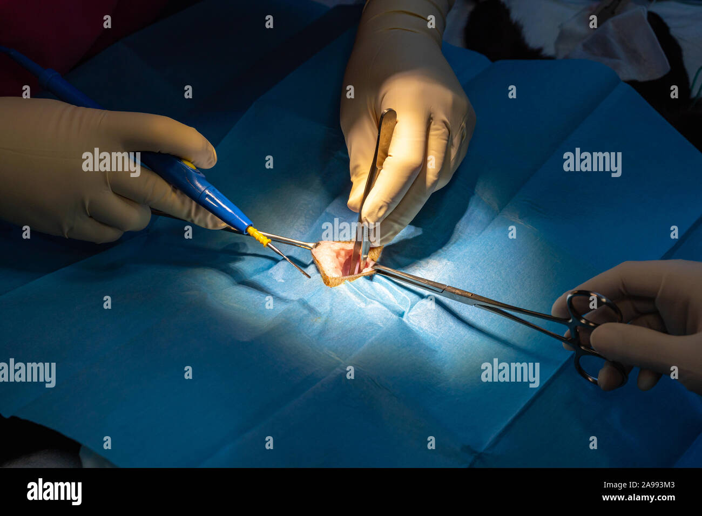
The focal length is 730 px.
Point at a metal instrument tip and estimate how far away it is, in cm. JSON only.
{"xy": [285, 258], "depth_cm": 41.9}
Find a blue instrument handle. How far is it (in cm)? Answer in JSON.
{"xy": [149, 158], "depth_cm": 42.2}
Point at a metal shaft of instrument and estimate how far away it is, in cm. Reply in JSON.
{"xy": [370, 181], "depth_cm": 40.3}
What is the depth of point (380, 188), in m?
0.41
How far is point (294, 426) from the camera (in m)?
0.35
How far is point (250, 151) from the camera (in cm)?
48.1
